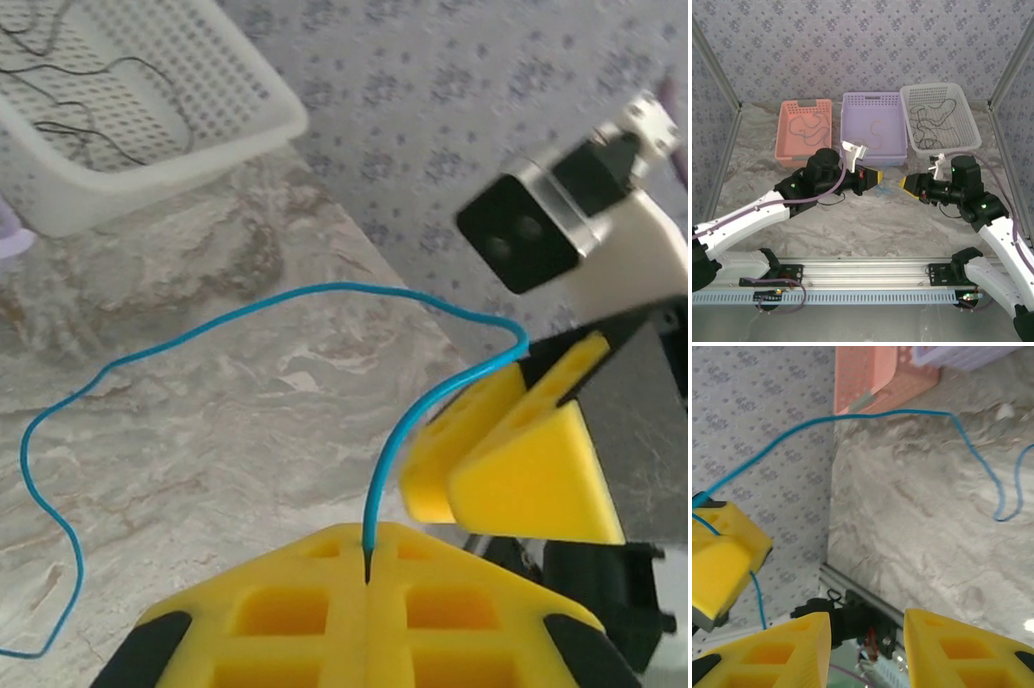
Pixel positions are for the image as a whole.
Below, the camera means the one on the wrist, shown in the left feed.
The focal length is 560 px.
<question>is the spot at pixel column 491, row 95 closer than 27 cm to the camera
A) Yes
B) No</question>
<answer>B) No</answer>
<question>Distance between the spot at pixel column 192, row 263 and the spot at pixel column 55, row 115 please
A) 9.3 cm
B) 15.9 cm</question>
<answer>B) 15.9 cm</answer>
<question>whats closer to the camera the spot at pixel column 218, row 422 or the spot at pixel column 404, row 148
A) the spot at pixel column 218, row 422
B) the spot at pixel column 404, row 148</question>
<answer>A) the spot at pixel column 218, row 422</answer>
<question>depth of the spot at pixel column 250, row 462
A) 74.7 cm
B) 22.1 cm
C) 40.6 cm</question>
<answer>C) 40.6 cm</answer>
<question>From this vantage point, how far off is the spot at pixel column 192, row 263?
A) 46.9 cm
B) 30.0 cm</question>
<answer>A) 46.9 cm</answer>
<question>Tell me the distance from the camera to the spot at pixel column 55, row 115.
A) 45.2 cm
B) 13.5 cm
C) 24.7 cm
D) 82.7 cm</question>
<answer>A) 45.2 cm</answer>
